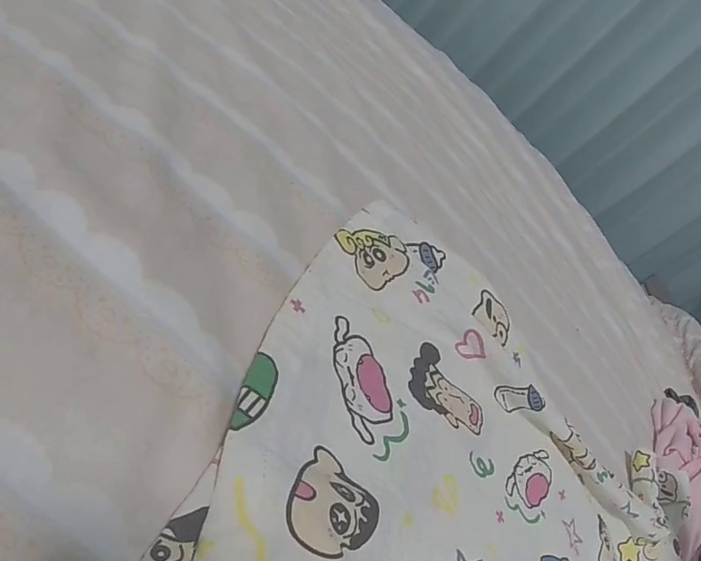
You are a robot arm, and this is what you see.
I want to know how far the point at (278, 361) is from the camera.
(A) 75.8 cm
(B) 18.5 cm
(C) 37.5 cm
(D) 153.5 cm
B

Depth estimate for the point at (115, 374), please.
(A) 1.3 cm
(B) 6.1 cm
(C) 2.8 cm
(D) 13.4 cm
D

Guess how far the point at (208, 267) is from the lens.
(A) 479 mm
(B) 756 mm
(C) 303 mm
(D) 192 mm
D

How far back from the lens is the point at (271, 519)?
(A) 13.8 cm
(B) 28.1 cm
A

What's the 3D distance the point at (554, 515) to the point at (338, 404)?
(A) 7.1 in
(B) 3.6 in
A

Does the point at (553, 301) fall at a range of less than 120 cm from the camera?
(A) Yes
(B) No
A

